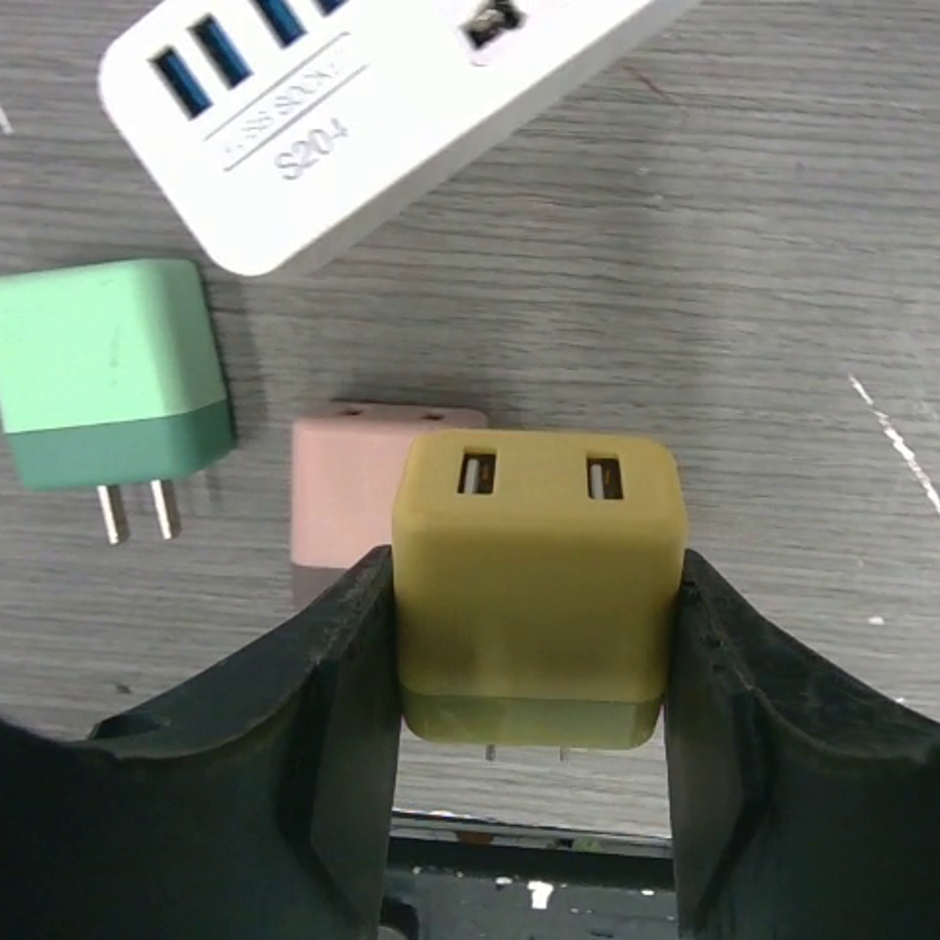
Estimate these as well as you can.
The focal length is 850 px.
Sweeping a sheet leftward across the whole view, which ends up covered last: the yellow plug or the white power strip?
The white power strip.
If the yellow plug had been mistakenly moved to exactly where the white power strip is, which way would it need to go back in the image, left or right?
Right.
